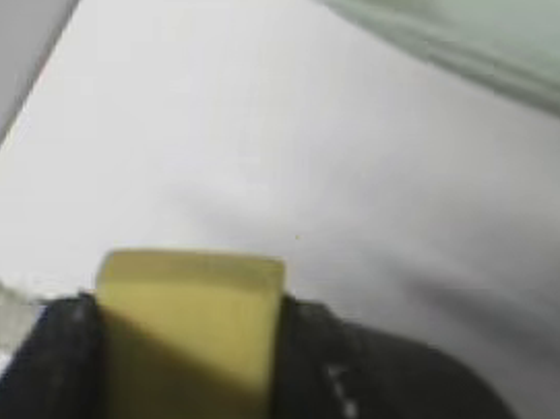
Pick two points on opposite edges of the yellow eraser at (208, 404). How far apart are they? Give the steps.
True size ≈ 1.7 cm
Edges: (109, 400), (268, 408)
Apparent size = sqrt((268 - 109)^2 + (408 - 400)^2) = 159 px
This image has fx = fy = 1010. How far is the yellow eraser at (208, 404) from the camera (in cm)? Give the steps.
Depth = focal length * true size / apparent size = 1010 * 1.7 / 159 = 10.8 cm
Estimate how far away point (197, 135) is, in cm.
31.9
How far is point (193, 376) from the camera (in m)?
0.106
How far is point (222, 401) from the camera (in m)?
0.105
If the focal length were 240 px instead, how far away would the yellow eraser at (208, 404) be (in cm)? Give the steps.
Depth = focal length * true size / apparent size = 240 * 1.7 / 159 = 2.6 cm
